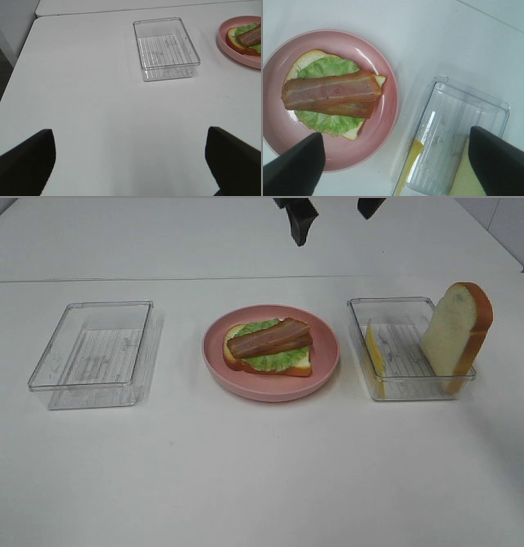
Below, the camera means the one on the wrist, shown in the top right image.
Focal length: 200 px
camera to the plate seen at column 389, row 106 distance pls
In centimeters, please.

Approx. 32.6 cm

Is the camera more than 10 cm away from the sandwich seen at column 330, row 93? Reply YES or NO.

YES

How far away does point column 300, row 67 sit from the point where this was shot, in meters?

Approx. 0.298 m

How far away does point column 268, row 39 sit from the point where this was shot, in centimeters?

Approx. 31.4 cm

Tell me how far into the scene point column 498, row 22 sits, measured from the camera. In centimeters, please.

Approx. 37.6 cm

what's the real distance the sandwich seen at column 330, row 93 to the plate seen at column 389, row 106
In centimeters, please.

Approx. 9.2 cm

